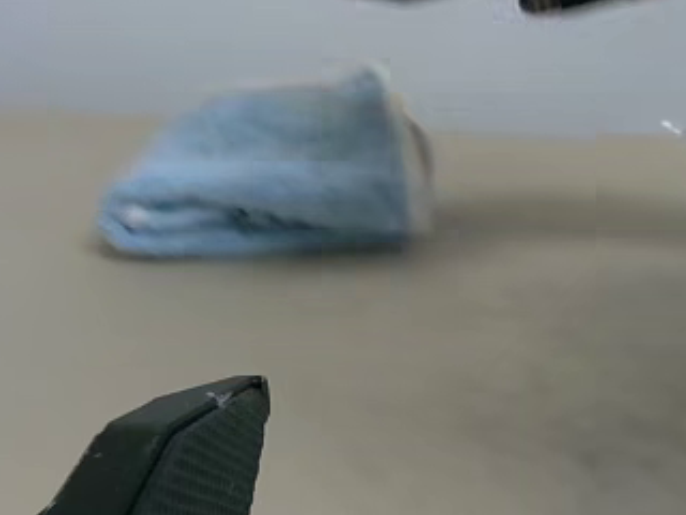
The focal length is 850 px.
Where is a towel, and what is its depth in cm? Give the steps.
Position in the image: (271, 166)
Opposite edges: (121, 176), (429, 154)
Apparent size = sqrt((429 - 121)**2 + (176 - 154)**2) = 309 px
Physical size ~ 13.9 cm
Distance from the camera = focal length * physical size / apparent size = 850 * 13.9 / 309 = 38.2 cm
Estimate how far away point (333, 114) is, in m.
0.394
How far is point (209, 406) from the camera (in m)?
0.086
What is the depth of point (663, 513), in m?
0.243
